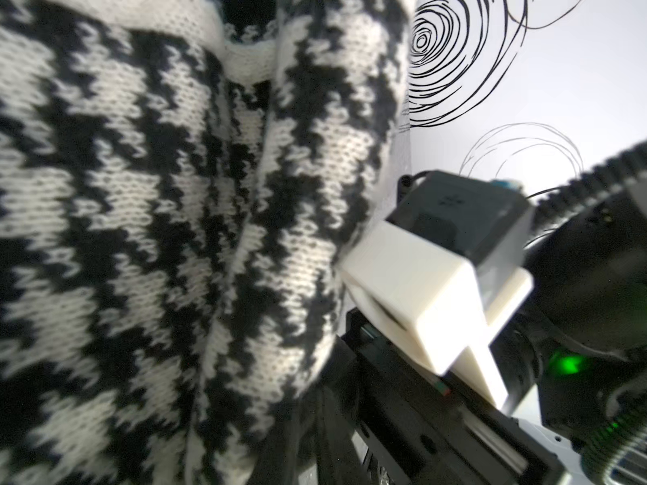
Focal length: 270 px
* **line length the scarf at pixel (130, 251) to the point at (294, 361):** 6 cm
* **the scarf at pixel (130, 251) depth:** 8 cm
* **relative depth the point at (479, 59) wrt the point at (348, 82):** 45 cm
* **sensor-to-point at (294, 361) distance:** 8 cm
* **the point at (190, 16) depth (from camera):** 8 cm
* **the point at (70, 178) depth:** 7 cm
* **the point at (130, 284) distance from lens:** 8 cm
